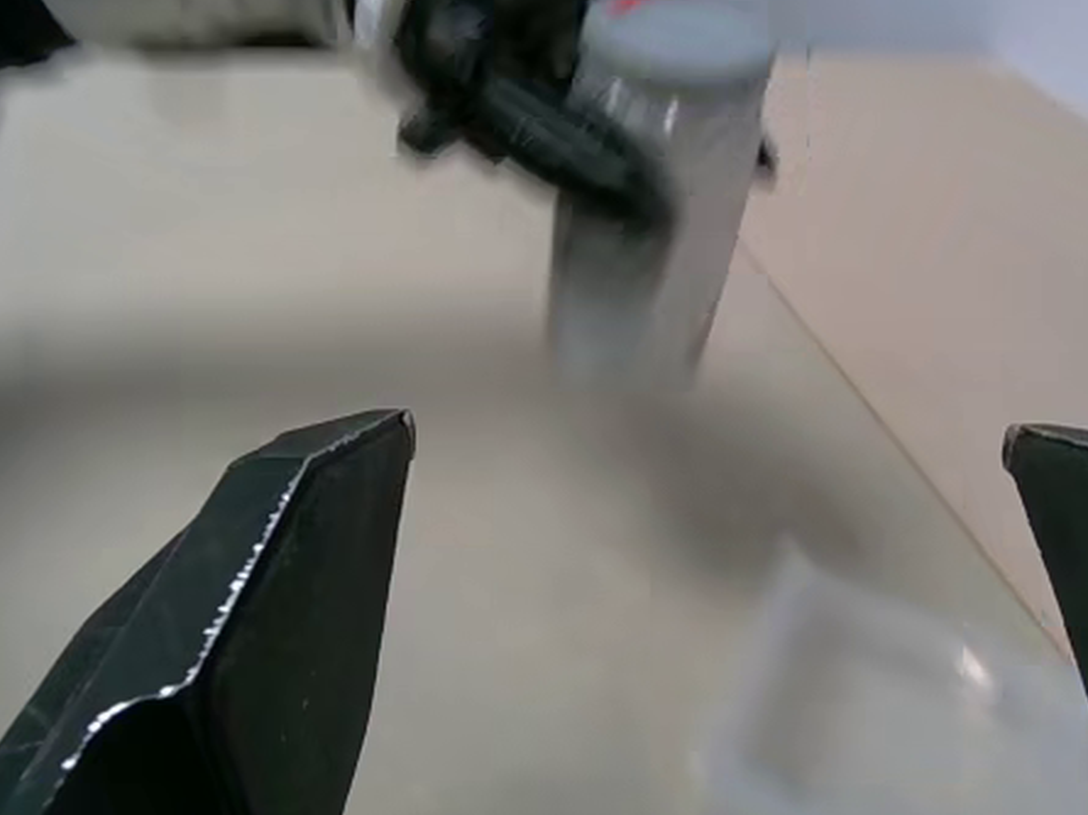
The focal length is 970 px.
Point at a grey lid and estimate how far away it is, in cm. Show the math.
Pixel: (668, 35)
Edge pixels: (587, 20), (774, 55)
Apparent span = √((774 − 587)² + (55 − 20)²) = 190 px
True span ≈ 5.0 cm
Depth = focal length × true span / apparent span = 970 × 5.0 / 190 = 25.5 cm
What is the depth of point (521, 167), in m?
0.252
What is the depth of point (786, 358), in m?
0.443
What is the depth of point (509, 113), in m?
0.245
